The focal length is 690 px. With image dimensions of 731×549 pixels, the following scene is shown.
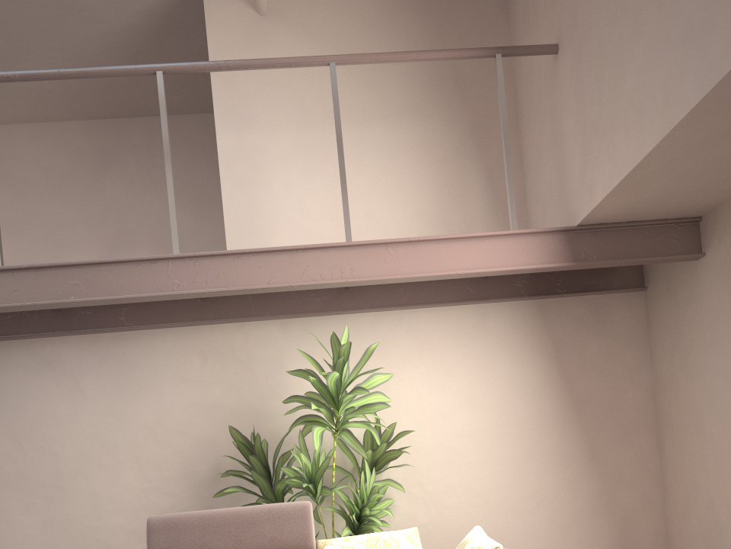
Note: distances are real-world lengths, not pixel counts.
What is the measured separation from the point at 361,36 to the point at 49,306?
8.56 ft

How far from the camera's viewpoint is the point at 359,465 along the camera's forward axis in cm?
410

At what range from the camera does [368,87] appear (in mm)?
4841

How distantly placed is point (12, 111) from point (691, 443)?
19.1 ft

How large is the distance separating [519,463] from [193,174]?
3.91 m

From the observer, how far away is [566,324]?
4.39 m

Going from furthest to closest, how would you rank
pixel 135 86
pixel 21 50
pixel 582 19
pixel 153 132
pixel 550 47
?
pixel 153 132 > pixel 135 86 > pixel 21 50 > pixel 550 47 > pixel 582 19

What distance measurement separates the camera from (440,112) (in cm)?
482

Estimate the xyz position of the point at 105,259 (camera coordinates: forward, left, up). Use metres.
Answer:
(3.62, 1.29, 0.06)

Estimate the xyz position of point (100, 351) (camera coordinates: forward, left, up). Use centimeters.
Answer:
(423, 159, -46)

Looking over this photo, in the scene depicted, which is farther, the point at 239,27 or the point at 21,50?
the point at 21,50

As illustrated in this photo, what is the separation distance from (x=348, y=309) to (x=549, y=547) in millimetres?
1937

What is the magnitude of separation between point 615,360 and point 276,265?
221 centimetres

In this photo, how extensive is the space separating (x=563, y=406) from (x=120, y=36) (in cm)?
402

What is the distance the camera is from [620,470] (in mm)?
4156

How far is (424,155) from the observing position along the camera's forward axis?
15.6ft

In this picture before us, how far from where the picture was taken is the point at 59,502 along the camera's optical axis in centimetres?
397

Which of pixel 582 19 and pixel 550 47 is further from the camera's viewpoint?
pixel 550 47

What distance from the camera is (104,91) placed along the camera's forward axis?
6.18 metres

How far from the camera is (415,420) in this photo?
4188 millimetres

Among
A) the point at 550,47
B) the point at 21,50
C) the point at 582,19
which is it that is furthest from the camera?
the point at 21,50

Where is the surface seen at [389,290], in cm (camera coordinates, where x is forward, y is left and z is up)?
(438, -15, -10)

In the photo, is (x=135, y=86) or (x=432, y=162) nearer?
(x=432, y=162)
